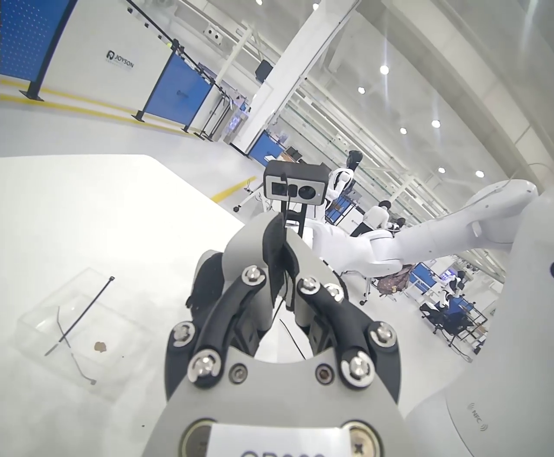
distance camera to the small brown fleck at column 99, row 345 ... 22.1 cm
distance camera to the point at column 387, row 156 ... 526.0 cm
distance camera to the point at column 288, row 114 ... 567.6 cm
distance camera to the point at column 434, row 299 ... 412.5 cm
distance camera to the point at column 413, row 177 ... 513.7 cm
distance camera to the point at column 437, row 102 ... 405.2 cm
